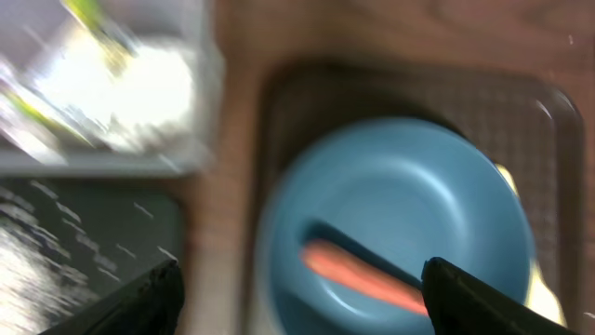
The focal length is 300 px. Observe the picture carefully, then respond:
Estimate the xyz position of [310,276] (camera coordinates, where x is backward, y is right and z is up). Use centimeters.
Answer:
(-25.6, 0.9, -9.2)

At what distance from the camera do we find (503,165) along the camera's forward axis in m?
0.281

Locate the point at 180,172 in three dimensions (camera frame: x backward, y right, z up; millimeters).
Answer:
(-261, -103, -4)

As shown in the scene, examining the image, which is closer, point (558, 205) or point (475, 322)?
point (475, 322)

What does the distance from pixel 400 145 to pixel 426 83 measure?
79mm

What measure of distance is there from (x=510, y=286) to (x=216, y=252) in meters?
0.234

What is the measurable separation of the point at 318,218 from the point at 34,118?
8.75 inches

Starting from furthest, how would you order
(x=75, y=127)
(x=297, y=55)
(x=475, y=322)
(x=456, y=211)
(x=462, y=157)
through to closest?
(x=297, y=55) > (x=456, y=211) > (x=462, y=157) > (x=75, y=127) > (x=475, y=322)

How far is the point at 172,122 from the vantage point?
0.224 metres

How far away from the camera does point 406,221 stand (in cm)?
26.7

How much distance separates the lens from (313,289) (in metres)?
0.256

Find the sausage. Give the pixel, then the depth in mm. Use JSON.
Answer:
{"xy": [358, 273], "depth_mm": 249}

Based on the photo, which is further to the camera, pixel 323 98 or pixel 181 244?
pixel 323 98

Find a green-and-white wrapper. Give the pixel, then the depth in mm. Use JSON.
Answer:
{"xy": [98, 23], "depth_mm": 200}

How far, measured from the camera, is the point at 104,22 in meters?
0.198

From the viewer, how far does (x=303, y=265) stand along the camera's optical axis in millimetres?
254

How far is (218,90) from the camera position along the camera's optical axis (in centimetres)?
27.0

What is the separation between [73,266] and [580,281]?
1.448ft

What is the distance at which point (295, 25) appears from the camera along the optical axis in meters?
0.283
